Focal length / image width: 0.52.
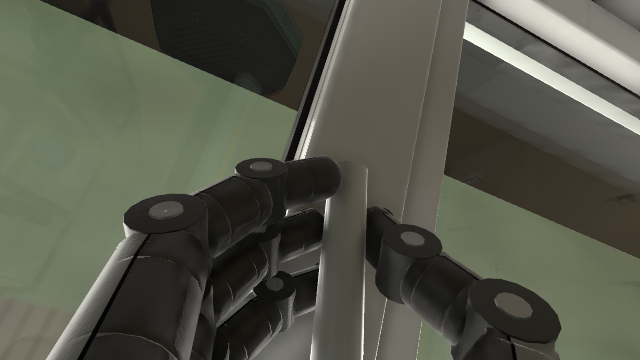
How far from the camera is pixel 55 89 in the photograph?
1.696 metres

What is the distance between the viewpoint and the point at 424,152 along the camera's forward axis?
228 millimetres

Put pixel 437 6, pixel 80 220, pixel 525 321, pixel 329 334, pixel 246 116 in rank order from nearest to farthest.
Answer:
pixel 525 321, pixel 329 334, pixel 437 6, pixel 80 220, pixel 246 116

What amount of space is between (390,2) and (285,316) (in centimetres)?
20.3

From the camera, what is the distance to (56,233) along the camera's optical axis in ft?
5.048

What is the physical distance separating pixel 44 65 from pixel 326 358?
222.3cm

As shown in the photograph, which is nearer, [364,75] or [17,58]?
[364,75]

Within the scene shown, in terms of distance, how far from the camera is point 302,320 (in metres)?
0.150

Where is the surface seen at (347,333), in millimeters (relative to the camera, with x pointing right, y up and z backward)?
(8, -47, -104)

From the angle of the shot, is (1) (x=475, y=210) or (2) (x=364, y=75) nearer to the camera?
(2) (x=364, y=75)

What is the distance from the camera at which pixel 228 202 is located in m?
0.086

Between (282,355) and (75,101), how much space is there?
2.046 metres

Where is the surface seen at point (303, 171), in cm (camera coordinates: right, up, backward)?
(-0.5, 0.3, -10.7)

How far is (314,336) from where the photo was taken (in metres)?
0.108

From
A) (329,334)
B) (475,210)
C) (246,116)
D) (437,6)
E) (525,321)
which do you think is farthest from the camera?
(475,210)

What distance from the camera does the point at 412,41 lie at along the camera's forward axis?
219mm

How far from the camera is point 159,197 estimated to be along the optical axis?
3.21 inches

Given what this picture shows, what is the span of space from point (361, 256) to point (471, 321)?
0.039m

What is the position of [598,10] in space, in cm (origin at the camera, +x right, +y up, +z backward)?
(29.3, 17.8, -35.5)

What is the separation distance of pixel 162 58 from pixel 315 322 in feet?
7.062

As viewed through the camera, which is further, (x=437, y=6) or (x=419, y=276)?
(x=437, y=6)

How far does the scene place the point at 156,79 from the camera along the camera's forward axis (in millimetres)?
1879
